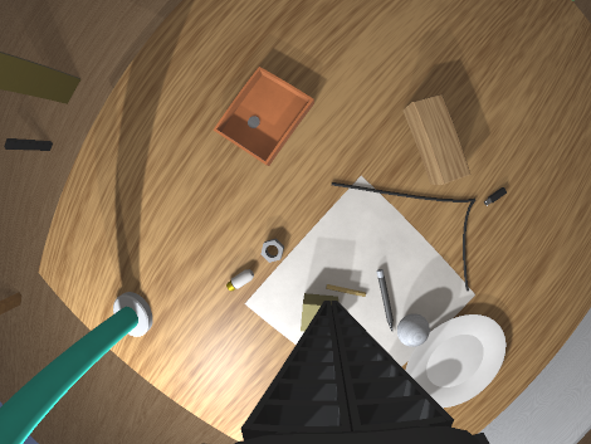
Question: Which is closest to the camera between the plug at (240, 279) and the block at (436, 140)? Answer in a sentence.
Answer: It looks like the block is nearer.

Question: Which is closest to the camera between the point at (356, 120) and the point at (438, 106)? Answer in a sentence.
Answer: It looks like the point at (438, 106) is nearer.

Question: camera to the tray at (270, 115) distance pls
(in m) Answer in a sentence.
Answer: It's about 0.443 metres away.

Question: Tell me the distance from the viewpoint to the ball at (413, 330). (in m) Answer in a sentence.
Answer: It's about 0.414 metres away.

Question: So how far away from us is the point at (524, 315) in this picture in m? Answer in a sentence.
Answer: Its depth is about 0.444 metres.

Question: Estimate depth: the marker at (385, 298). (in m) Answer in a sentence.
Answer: The marker at (385, 298) sits about 0.453 metres away.

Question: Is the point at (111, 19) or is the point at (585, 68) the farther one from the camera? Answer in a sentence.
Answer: The point at (111, 19) sits farther back.

